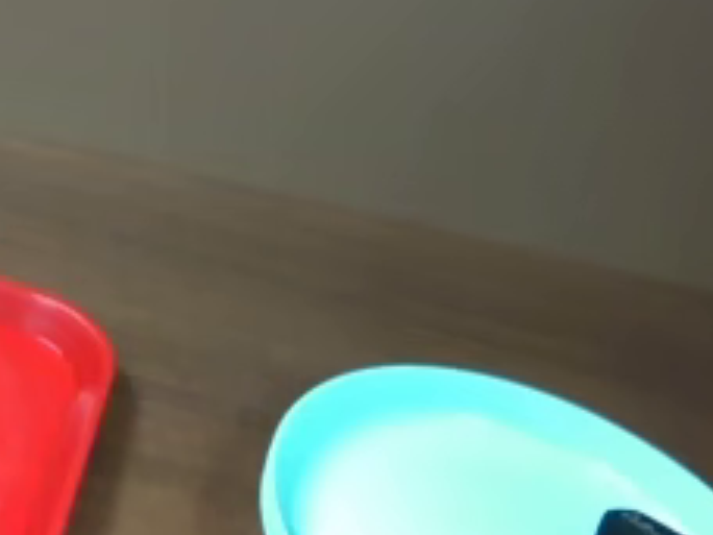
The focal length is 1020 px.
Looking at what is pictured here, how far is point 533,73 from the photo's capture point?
605 millimetres

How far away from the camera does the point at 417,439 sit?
1.450ft

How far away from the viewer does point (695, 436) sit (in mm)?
535

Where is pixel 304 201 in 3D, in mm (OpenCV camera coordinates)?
(-33, -40, 634)

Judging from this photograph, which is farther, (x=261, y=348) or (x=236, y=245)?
(x=236, y=245)

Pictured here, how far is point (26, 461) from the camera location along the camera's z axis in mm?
363

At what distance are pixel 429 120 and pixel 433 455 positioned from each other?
0.238 metres

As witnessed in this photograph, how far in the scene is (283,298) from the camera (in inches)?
20.75

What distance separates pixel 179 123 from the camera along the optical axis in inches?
23.67

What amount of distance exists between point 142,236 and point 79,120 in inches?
4.18

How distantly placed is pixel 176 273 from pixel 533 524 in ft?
0.662

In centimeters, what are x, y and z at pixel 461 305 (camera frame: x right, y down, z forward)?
(5.2, 1.9, 58.0)

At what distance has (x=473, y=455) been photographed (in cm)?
44.9

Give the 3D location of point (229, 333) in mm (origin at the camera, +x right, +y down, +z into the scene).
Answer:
(-60, 31, 485)

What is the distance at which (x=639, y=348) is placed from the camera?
0.599 meters

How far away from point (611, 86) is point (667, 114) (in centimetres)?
3.6

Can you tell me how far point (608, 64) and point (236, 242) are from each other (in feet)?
0.752

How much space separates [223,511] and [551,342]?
25.0 cm

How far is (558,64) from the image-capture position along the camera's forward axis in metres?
0.603
